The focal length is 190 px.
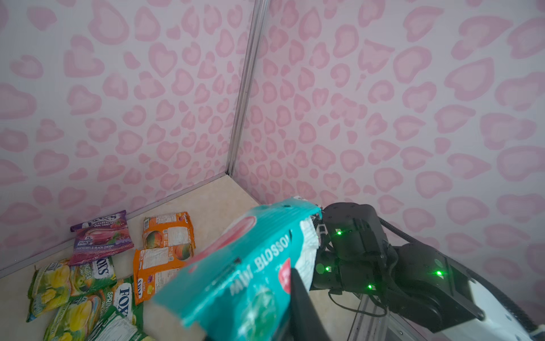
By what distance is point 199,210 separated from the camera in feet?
2.389

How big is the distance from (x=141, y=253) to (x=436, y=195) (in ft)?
2.652

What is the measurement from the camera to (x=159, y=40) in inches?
18.35

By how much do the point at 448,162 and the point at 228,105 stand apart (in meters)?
0.687

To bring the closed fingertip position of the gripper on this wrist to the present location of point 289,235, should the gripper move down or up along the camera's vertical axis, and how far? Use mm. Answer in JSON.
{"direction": "up", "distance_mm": 25}

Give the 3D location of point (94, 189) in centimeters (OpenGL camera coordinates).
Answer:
(-48.5, -5.3, -53.8)

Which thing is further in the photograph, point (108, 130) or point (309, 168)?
point (309, 168)

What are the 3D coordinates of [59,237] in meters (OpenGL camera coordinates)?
(-0.577, -0.175, -0.531)

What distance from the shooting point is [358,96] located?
0.529 m

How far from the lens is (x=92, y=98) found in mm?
430

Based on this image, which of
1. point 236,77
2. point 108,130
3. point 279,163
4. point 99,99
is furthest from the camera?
point 279,163

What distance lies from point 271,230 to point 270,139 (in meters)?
0.708

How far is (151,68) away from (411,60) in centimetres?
62.9

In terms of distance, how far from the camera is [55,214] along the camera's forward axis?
19.49 inches

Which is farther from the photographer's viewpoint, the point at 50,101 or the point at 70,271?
the point at 70,271

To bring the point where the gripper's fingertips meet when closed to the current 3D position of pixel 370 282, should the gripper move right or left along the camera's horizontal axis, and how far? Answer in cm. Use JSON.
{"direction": "right", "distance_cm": 14.0}

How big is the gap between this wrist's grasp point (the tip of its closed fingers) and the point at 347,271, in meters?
0.231

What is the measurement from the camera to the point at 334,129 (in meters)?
0.600

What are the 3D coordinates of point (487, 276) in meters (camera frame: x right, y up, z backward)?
(0.553, -0.248, -0.476)

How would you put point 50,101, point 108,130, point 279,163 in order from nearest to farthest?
point 50,101, point 108,130, point 279,163

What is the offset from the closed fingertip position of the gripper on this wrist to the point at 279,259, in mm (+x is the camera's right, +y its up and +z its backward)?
(5, 19, 23)

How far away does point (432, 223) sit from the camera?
1.688ft

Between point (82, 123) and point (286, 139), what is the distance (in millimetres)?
574

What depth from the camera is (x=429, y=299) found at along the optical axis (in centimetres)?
21.2

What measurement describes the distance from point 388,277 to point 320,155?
45.3 centimetres

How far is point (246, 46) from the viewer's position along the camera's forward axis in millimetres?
658
